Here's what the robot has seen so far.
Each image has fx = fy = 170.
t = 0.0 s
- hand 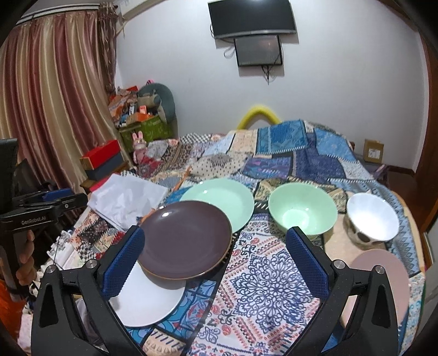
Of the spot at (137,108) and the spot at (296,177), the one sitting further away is the spot at (137,108).
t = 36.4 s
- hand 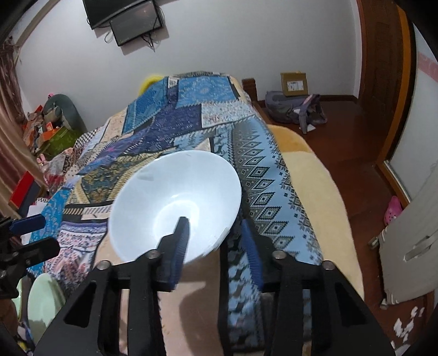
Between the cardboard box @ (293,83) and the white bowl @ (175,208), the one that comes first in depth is the white bowl.
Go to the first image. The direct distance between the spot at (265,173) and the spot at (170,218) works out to 0.306m.
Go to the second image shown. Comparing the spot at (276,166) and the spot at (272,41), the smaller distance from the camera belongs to the spot at (276,166).
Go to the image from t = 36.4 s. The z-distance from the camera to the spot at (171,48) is 0.993m.
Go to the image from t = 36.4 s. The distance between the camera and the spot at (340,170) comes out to 0.848m.
